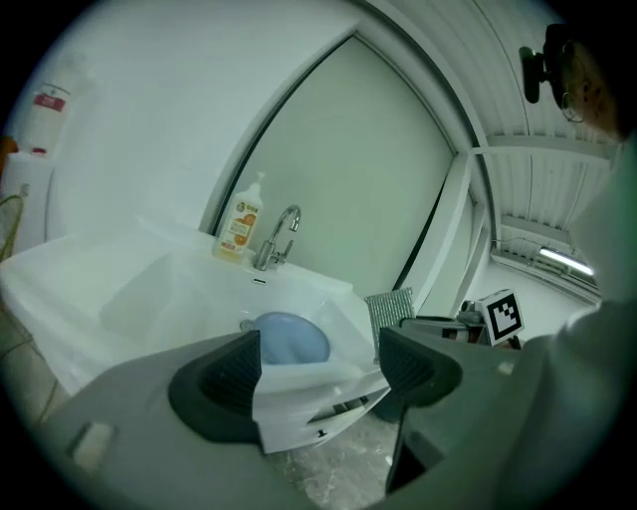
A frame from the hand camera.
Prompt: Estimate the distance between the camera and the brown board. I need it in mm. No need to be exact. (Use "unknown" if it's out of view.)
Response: unknown

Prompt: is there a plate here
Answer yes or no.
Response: Yes

